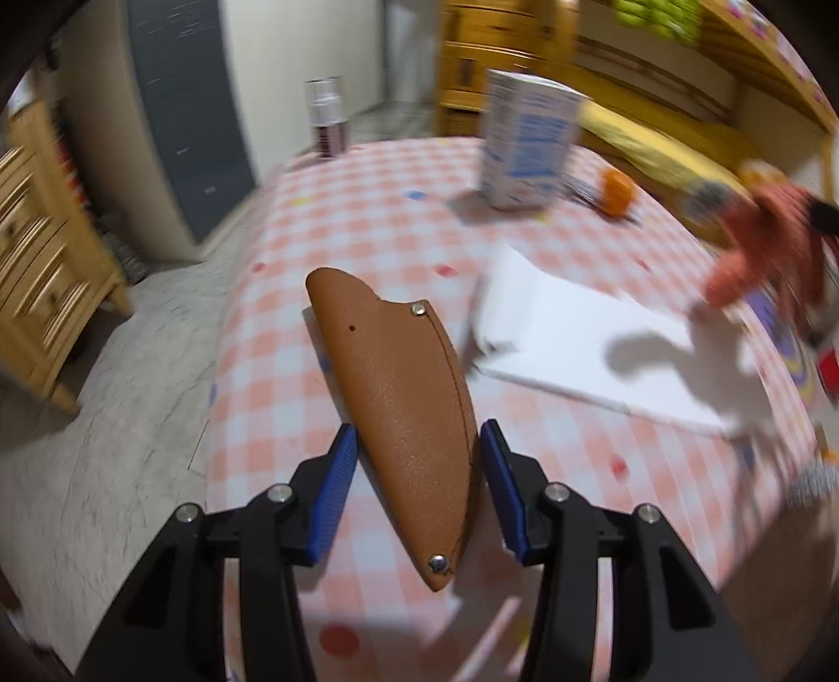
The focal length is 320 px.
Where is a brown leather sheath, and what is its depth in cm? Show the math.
Pixel: (399, 415)
Opposite edges: (358, 437), (470, 396)
Size in the image = sqrt((470 - 358)**2 + (437 - 396)**2) = 119 px
Physical size ~ 4.7 cm
Distance from the camera = focal length * physical size / size in the image = 320 * 4.7 / 119 = 12.6 cm
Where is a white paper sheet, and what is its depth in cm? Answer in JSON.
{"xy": [592, 347], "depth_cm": 15.5}
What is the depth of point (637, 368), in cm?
14.7
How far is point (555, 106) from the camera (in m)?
0.158
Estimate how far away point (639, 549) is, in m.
0.052
